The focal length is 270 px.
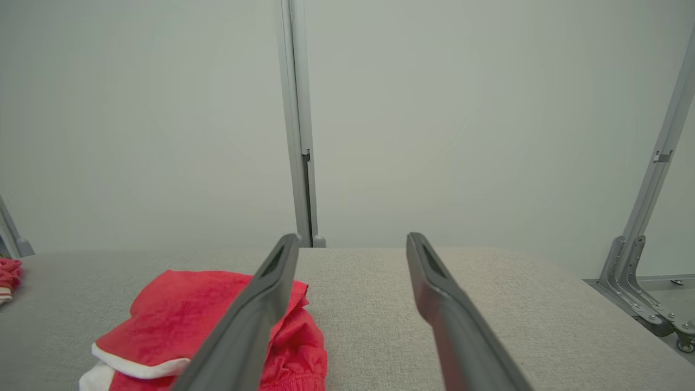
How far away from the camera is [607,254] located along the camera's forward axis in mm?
828

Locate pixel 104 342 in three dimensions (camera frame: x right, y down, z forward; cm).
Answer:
(-19.9, 10.4, 21.3)

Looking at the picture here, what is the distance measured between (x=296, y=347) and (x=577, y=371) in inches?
10.46

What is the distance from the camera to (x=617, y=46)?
0.61 meters

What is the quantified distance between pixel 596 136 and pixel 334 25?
746 mm

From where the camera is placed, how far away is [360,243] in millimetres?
842

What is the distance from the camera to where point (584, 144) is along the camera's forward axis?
705 millimetres

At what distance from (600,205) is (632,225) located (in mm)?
138

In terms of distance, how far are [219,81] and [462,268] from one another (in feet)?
2.37

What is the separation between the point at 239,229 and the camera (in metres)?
0.83

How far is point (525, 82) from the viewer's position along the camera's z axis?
25.92 inches

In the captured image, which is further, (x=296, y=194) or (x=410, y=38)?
(x=296, y=194)

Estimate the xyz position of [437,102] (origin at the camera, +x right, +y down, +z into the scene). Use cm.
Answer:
(23.5, -29.4, 68.6)

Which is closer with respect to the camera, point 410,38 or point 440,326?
point 440,326

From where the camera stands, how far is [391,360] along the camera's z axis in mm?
255

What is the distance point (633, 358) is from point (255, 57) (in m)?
0.86

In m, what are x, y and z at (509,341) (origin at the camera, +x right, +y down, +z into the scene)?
(0.171, 0.132, 0.277)

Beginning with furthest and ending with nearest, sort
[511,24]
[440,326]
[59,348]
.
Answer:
1. [511,24]
2. [59,348]
3. [440,326]

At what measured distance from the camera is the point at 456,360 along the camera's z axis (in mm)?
63

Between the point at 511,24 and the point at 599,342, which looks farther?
the point at 511,24

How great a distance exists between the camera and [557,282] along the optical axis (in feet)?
1.28

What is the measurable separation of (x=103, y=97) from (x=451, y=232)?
105.6cm

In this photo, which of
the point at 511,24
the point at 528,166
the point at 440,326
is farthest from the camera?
the point at 528,166
